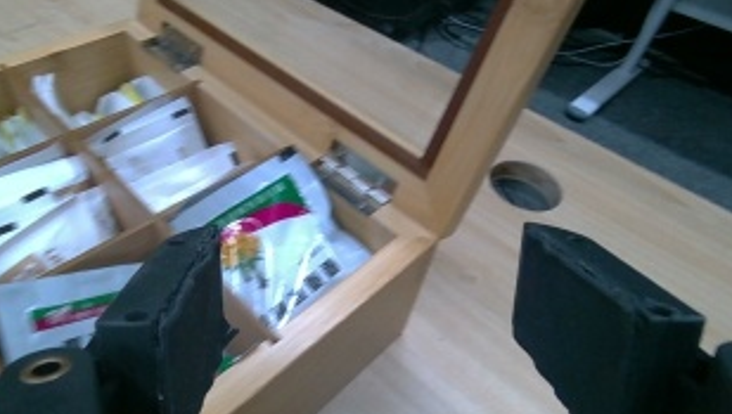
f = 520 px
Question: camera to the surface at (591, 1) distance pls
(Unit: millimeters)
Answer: Roughly 1972 mm.

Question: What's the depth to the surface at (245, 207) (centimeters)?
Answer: Roughly 21.6 cm from the viewpoint.

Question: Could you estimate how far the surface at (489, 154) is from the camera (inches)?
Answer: Somewhere near 7.7 in.

